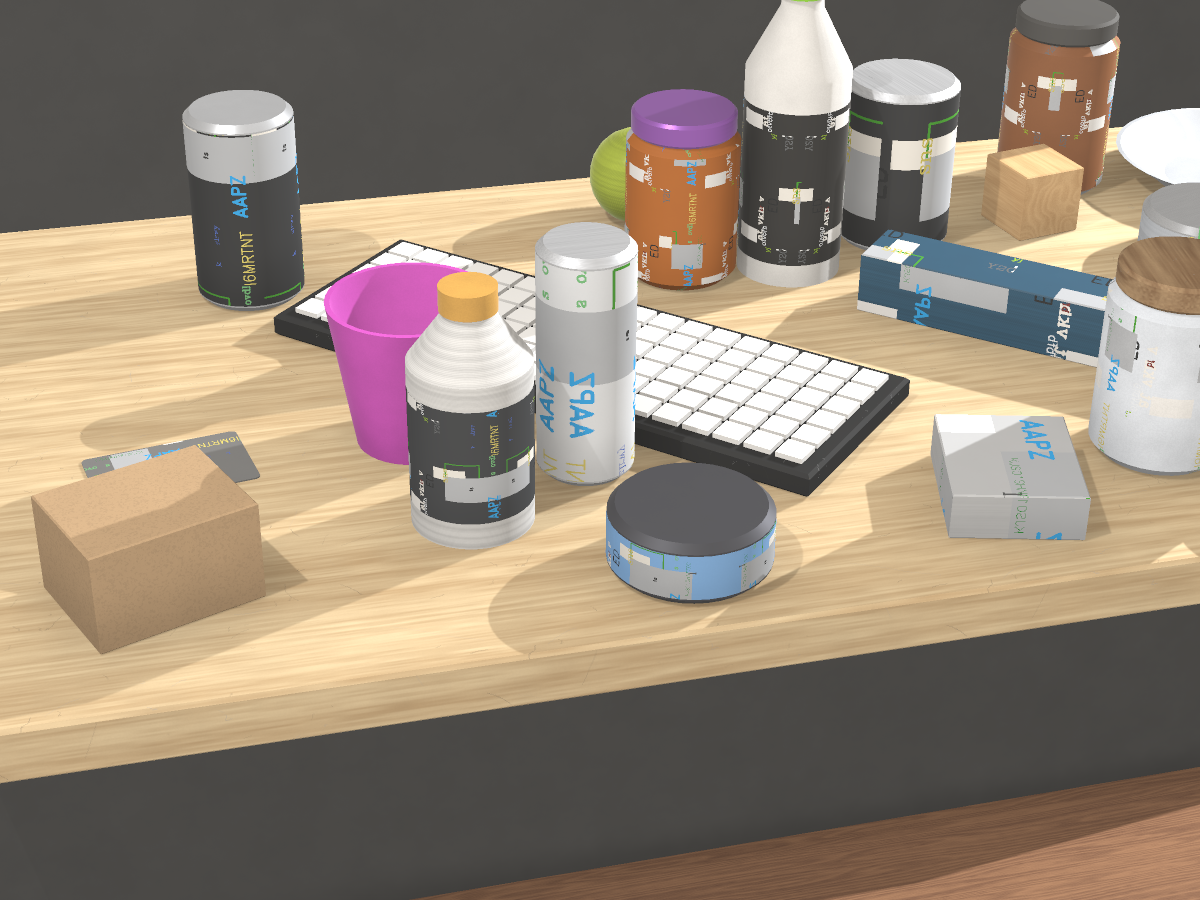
Need to know how much deeper the box at (984, 295) is than the can at (585, 352). Measure in metres. Number only.
0.18
Is the spot at (192, 427) at less than 0.6 metres from the camera? (yes/no)
No.
I wonder if the spot at (787, 283) is further away from the camera than the spot at (469, 861). (yes/no)
No.
Quick sanity check: the spot at (232, 430) more than 2 metres out from the camera? (yes/no)
No.
I need to know if the spot at (410, 298) is closer than 1.9 metres to the camera. (yes/no)
Yes.
